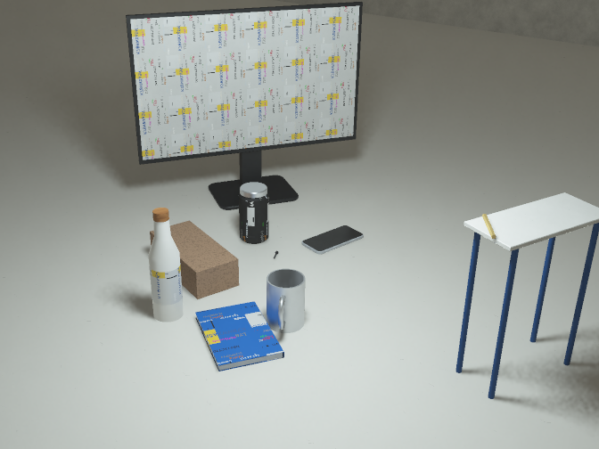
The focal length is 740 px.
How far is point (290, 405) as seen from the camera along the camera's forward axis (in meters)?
1.243

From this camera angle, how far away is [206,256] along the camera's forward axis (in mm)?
1565

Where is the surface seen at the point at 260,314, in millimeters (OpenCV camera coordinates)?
(-77, 178, 1465)

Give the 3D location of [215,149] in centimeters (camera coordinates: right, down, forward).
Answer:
(-22.0, -19.7, 192.0)

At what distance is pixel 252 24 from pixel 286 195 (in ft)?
1.499

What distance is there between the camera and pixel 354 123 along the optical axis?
79.97 inches

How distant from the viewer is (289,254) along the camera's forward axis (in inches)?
67.50

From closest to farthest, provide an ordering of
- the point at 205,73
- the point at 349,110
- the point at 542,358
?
the point at 542,358, the point at 205,73, the point at 349,110

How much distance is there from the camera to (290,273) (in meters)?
1.453

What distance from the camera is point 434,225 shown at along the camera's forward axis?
185.7cm

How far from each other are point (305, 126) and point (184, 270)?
619 mm

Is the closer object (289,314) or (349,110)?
(289,314)

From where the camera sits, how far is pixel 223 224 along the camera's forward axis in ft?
6.056

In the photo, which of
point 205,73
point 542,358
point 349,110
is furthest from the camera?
point 349,110

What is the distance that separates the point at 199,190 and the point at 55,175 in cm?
43.8

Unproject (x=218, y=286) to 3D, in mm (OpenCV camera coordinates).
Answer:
(-170, 131, 1553)

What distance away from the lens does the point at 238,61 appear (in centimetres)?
184.1

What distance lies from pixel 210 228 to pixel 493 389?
837 millimetres

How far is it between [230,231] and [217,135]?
0.266 m

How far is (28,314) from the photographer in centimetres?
147.4

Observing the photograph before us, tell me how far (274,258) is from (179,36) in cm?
58.2
